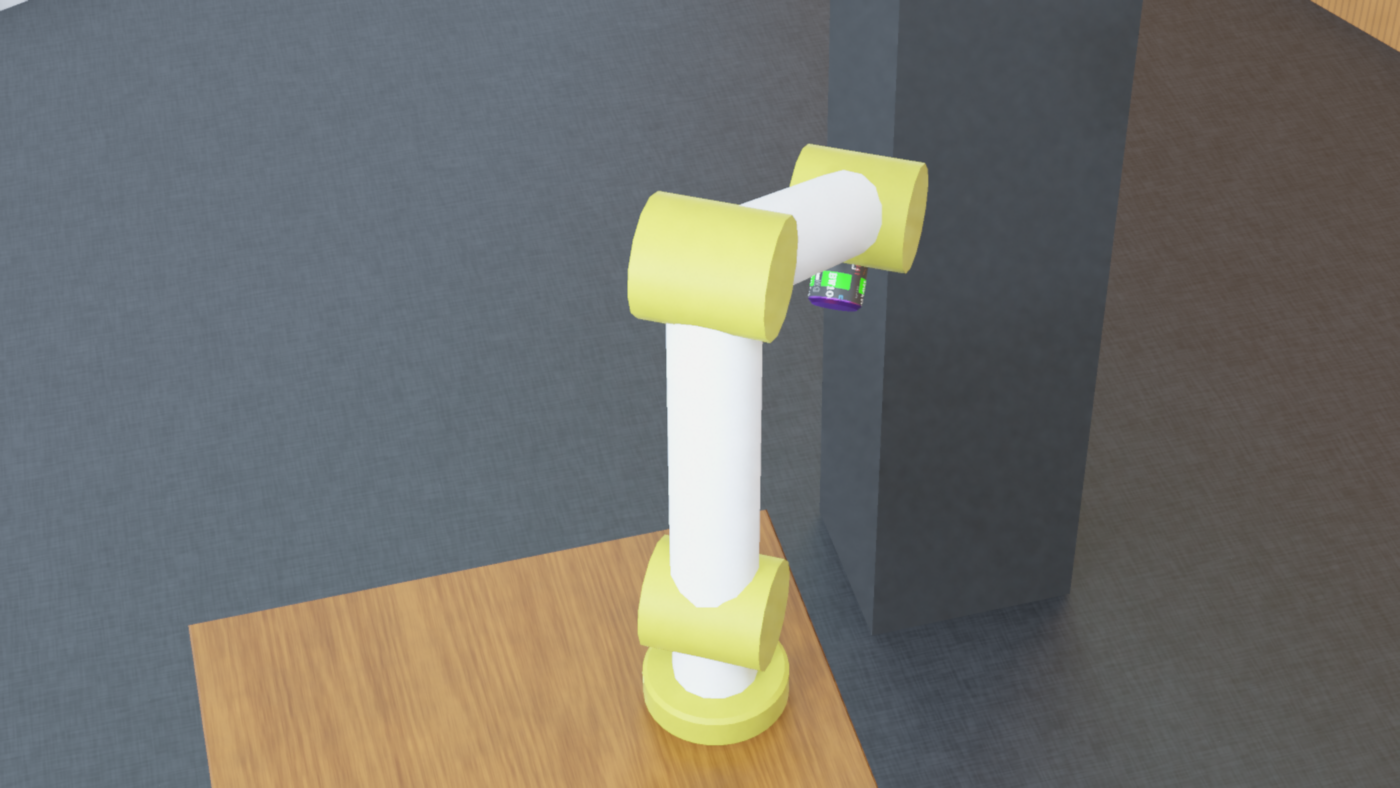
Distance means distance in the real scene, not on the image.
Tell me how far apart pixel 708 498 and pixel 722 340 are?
0.165 meters

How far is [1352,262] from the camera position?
4.075m

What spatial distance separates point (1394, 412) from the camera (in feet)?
12.475

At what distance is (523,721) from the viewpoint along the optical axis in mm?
2165

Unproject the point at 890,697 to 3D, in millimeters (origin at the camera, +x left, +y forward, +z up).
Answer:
(-266, 3393, -424)

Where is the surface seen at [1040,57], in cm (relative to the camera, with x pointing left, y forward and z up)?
(-40.0, 285.8, 39.6)

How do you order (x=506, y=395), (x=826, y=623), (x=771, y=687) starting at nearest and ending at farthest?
1. (x=771, y=687)
2. (x=826, y=623)
3. (x=506, y=395)

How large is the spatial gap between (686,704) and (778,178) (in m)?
2.246

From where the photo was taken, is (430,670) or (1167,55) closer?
(430,670)

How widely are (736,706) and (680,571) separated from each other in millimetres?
155

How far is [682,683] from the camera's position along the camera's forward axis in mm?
2144

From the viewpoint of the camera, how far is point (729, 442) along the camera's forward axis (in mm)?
1943

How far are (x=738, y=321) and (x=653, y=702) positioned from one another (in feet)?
1.485

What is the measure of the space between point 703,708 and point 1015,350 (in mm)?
1167

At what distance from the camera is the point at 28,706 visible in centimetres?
341.0

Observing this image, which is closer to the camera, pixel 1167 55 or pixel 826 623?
pixel 826 623

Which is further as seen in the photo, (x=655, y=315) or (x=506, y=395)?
(x=506, y=395)

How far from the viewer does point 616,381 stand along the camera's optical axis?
3890 mm

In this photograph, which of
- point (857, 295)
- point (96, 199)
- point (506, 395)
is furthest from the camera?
point (96, 199)

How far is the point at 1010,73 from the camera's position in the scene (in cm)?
286.2

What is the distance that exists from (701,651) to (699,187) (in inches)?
88.79

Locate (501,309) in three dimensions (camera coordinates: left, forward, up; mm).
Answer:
(329, 4026, 140)

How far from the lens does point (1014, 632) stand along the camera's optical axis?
3.478m
